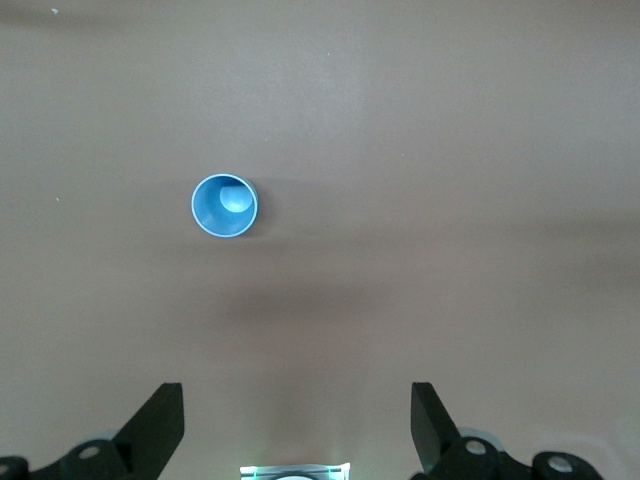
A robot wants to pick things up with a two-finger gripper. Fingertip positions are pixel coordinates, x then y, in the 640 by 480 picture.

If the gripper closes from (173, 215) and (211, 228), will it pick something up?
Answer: No

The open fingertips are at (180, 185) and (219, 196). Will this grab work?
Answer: Yes

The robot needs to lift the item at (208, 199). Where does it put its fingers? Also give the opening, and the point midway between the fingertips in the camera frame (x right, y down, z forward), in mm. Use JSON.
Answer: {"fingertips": [[233, 208], [246, 245]], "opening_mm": 54, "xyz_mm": [-113, -23, 529]}

